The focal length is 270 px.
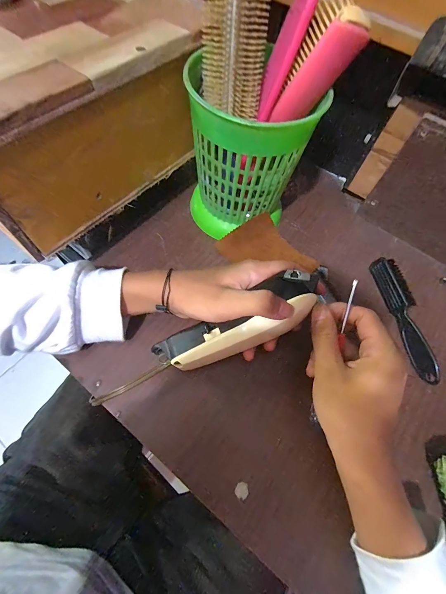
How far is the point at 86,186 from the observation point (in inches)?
9.27

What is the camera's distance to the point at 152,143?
10.33 inches

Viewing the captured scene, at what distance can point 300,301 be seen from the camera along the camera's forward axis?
8.82 inches

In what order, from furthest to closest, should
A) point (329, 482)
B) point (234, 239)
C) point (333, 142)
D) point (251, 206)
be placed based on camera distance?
point (333, 142) → point (234, 239) → point (251, 206) → point (329, 482)

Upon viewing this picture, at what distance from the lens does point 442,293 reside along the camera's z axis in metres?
0.322

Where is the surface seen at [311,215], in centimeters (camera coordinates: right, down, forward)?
(11.9, -10.9, 36.3)

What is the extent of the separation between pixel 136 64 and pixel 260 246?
20.2cm

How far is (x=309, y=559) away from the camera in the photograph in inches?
8.37

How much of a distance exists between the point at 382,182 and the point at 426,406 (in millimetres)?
249

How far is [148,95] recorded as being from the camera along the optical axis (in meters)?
0.231

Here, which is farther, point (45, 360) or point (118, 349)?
point (45, 360)

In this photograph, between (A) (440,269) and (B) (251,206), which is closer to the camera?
(B) (251,206)

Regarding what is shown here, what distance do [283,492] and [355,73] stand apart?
0.459 m

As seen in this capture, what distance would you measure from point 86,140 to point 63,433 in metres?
0.410

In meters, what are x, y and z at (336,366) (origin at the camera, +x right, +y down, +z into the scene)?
(0.087, 0.054, 0.207)

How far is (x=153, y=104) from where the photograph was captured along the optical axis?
239mm

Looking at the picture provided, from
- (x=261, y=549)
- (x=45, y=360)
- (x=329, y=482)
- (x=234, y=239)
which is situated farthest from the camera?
(x=45, y=360)

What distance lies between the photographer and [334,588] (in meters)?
0.205

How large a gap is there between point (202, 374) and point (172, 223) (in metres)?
0.193

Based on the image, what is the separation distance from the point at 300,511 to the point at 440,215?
0.336 m

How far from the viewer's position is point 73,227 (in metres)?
0.247

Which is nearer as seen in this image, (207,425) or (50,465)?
(207,425)

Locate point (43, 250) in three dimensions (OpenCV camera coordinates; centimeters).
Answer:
(-15.6, -4.1, 23.5)
